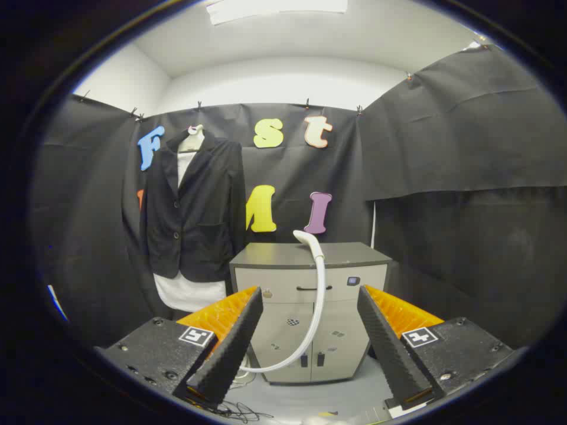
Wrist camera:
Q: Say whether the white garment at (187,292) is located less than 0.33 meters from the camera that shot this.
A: No.
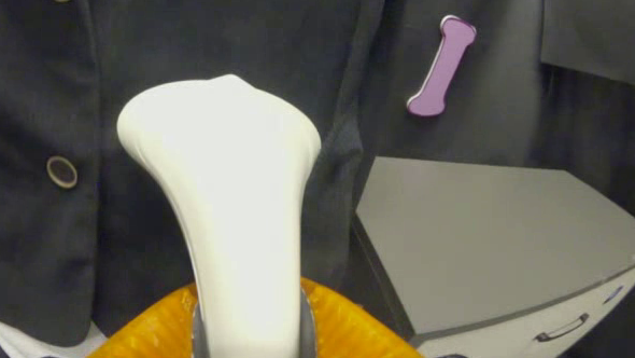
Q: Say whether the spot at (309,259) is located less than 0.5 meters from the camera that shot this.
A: Yes.
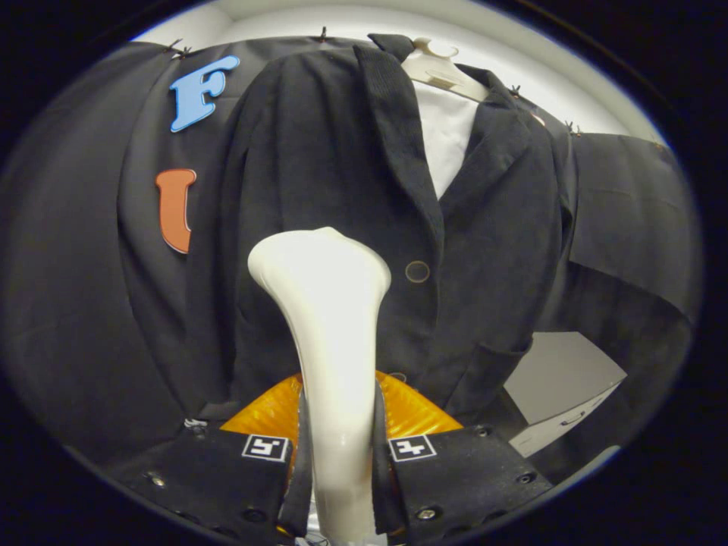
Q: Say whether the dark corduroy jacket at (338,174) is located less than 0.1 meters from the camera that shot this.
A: No.
